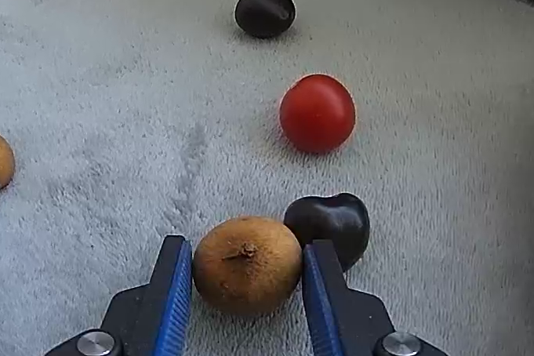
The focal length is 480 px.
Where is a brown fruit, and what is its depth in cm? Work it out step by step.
Location: (248, 263)
Edge pixels: (247, 216), (247, 314)
Span in pixels = 314 - 216 = 98 px
Physical span ≈ 2.5 cm
Distance from the camera = focal length × physical span / span in pixels = 480 × 2.5 / 98 = 12.2 cm
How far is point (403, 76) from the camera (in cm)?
18.4
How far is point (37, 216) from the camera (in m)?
0.148
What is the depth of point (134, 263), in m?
0.138
